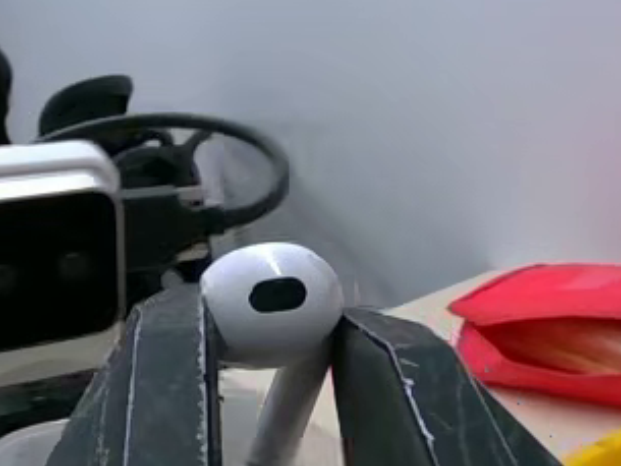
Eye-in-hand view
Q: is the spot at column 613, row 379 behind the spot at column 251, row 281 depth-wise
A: Yep
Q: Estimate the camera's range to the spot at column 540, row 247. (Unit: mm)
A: 913 millimetres
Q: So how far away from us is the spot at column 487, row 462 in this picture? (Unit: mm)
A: 67 millimetres
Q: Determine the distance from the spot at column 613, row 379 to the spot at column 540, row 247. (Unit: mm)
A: 321 millimetres
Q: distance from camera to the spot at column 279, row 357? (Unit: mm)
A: 96 millimetres
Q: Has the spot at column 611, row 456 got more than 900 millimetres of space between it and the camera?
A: Nope
